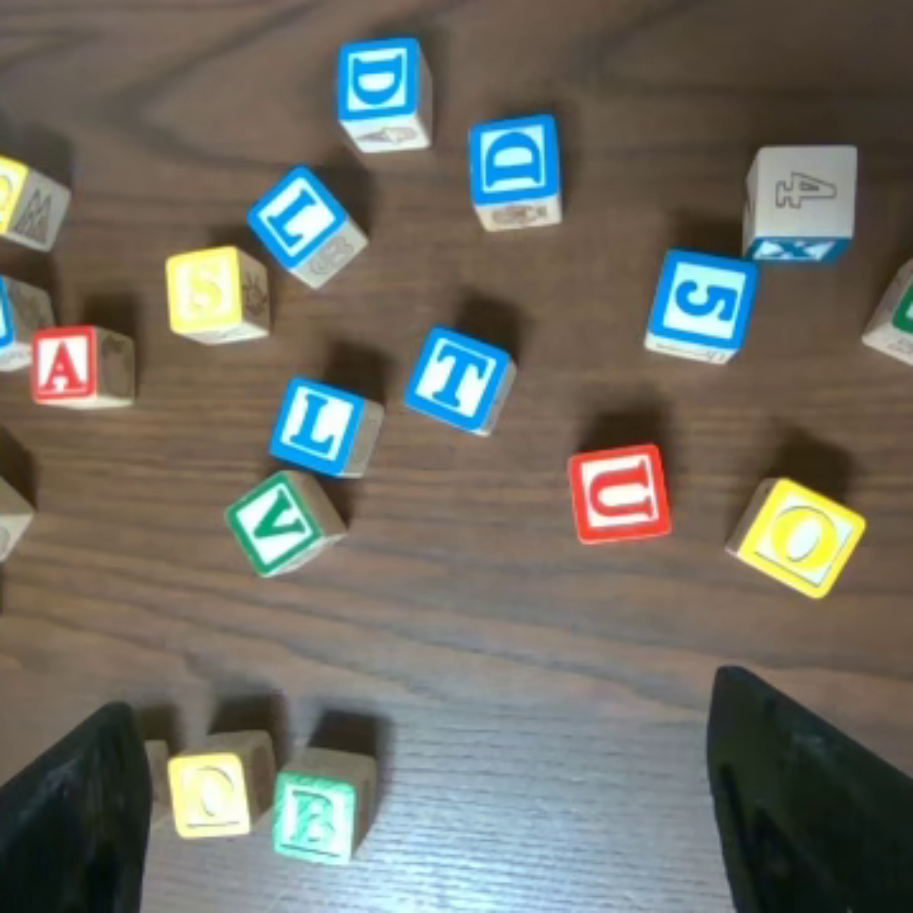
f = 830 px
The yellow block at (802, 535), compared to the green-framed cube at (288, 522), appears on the right side in the image.
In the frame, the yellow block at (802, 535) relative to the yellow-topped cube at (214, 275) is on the right.
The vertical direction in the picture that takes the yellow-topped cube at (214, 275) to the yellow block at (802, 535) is down.
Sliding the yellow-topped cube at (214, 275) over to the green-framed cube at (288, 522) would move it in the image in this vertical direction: down.
